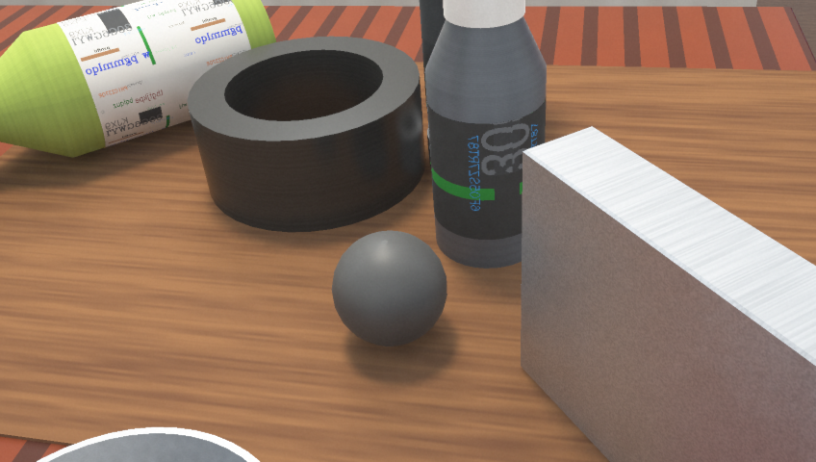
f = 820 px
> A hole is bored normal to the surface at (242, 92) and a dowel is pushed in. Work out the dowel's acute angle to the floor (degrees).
0 degrees
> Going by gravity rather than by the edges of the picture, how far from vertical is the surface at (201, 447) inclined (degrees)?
0 degrees
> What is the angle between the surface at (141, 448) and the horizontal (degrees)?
90 degrees
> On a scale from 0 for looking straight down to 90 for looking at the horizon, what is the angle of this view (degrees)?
54 degrees
